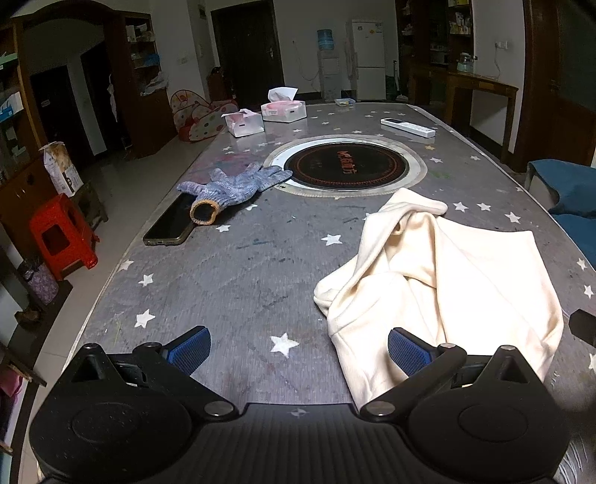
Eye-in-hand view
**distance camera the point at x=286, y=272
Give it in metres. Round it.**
0.29 m.

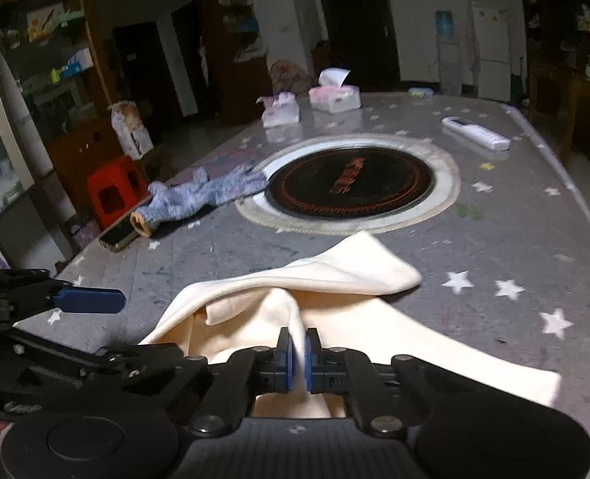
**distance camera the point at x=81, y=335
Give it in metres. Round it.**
0.25 m.

